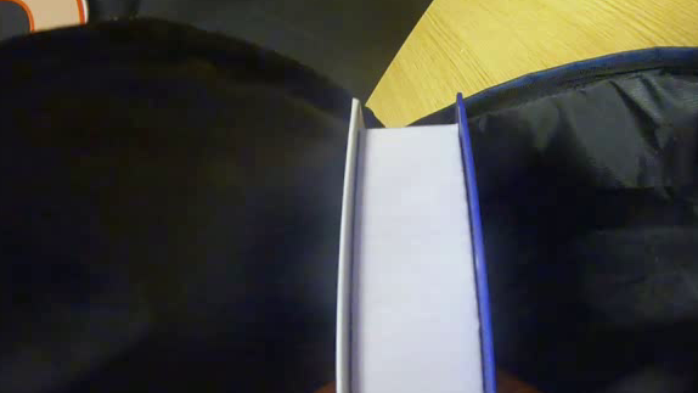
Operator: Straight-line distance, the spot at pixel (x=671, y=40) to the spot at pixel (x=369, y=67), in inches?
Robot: 15.0 inches
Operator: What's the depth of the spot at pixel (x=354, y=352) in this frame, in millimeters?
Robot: 100 millimeters
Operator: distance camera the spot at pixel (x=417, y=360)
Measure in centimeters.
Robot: 9.6 centimeters
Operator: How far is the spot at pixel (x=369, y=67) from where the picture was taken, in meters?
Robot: 0.492 meters
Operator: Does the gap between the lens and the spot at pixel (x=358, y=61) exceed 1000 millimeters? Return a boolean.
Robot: False
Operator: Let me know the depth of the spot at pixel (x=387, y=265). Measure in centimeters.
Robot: 11.4 centimeters
